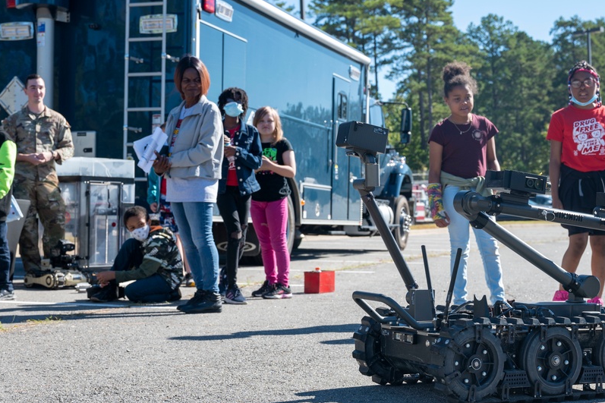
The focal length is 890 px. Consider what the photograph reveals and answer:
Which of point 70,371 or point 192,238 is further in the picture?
point 192,238

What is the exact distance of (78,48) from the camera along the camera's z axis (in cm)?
1014

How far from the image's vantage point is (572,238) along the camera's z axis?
6.03 m

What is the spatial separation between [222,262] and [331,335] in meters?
6.80

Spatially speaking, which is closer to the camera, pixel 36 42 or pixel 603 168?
pixel 603 168

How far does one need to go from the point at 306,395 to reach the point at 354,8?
5407 centimetres

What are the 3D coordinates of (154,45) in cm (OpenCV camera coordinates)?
(-158, -167, 960)

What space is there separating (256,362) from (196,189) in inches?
93.8

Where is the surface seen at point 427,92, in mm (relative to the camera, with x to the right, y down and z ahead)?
(9836, -8526, 69687)

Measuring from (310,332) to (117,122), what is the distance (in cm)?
479

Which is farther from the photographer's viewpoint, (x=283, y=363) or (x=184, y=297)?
(x=184, y=297)

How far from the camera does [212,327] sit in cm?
623

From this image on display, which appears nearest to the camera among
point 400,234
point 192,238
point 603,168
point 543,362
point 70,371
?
point 543,362

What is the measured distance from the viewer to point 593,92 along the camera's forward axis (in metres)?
6.00

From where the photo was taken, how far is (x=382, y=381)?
169 inches

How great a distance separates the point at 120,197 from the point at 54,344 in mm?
4341

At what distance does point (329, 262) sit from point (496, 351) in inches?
368

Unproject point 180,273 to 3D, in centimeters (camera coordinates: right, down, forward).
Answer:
(-107, 63, 783)

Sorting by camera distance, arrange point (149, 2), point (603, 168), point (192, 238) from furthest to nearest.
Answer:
point (149, 2) > point (192, 238) > point (603, 168)

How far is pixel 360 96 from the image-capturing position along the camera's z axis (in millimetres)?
14357

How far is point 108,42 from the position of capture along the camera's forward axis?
9984mm

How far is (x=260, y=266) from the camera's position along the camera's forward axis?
40.7ft

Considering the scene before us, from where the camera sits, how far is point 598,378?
157 inches
